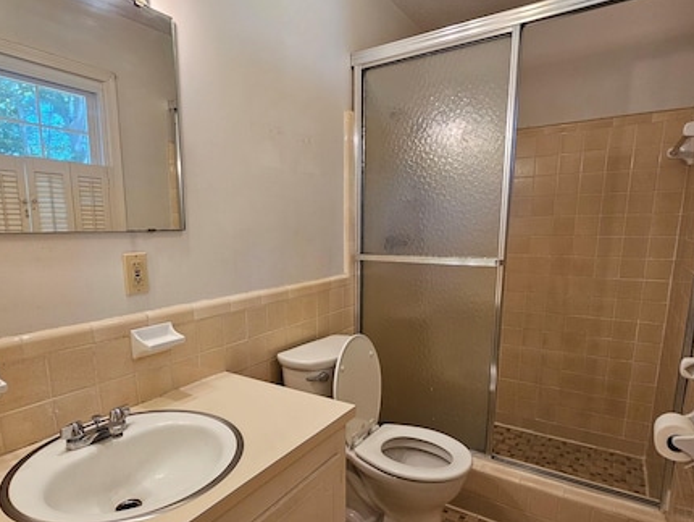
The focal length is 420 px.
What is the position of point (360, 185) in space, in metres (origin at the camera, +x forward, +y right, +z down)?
(2.15, 0.06, -0.36)

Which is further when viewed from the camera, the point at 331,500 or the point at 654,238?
the point at 654,238

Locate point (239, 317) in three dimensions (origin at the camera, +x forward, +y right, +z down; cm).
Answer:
(144, -38, 20)

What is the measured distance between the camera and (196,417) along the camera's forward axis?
1.03 m

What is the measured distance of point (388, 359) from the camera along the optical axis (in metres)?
2.18

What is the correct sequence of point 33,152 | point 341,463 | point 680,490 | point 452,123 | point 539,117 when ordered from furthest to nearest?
point 539,117 → point 452,123 → point 680,490 → point 341,463 → point 33,152

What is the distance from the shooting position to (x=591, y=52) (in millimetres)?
2463

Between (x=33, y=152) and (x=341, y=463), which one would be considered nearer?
(x=33, y=152)

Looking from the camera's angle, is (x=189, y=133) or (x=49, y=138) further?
(x=189, y=133)

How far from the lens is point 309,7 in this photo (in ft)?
5.92

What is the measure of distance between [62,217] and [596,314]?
2.53 meters

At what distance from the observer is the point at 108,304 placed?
3.53 feet

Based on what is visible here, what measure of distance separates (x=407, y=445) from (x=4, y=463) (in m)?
1.40

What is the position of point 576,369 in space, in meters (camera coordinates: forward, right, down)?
(2.47, 1.30, 0.63)

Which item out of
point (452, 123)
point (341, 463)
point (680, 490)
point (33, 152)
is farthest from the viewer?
point (452, 123)

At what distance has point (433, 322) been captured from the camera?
205cm

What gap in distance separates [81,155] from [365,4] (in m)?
1.66

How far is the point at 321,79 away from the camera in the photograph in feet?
6.25

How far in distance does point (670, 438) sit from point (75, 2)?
184cm

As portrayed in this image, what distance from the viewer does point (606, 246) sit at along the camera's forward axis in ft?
7.84

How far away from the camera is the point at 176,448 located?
100cm

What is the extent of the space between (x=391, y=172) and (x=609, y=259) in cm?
129

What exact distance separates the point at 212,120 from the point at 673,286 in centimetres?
225
